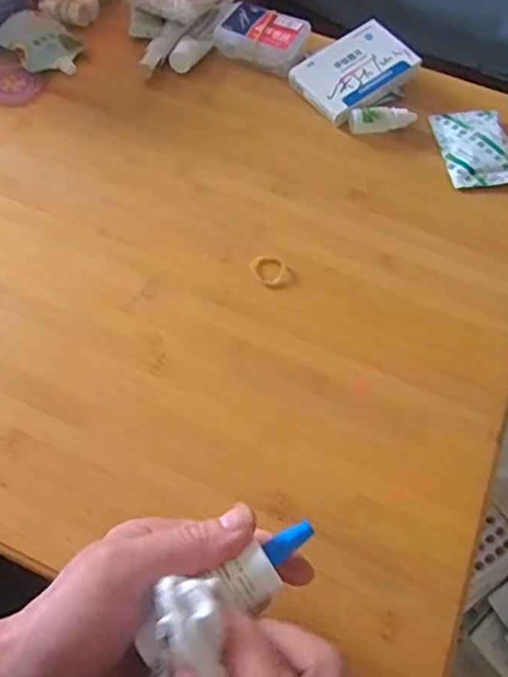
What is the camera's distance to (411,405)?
422 millimetres

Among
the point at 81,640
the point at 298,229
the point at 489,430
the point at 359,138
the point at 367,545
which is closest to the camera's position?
the point at 81,640

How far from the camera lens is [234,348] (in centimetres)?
43.6

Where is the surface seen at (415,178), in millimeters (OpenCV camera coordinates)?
(151, -149, 543)

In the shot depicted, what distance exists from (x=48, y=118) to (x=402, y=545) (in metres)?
0.48

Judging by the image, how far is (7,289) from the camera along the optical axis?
1.467 ft

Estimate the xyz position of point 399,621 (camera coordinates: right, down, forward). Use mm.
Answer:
(88, 171, 349)

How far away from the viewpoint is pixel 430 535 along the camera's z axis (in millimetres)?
377

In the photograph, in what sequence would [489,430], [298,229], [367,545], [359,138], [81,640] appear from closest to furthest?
[81,640] → [367,545] → [489,430] → [298,229] → [359,138]

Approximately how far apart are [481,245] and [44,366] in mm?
374

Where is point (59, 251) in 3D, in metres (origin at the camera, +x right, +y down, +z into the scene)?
(-0.158, -0.070, 0.468)

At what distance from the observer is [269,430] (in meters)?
0.41

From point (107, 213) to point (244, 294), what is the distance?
142mm

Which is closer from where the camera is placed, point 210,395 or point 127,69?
point 210,395

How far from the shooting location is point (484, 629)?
528mm

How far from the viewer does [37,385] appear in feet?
1.34

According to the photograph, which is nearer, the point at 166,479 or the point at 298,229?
the point at 166,479

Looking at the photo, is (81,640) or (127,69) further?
(127,69)

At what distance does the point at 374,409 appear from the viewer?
1.373 ft

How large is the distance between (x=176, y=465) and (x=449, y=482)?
7.37 inches

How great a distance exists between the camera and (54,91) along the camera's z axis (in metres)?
0.57

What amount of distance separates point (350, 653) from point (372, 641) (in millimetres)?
15

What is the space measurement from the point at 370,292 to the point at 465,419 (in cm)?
12.4
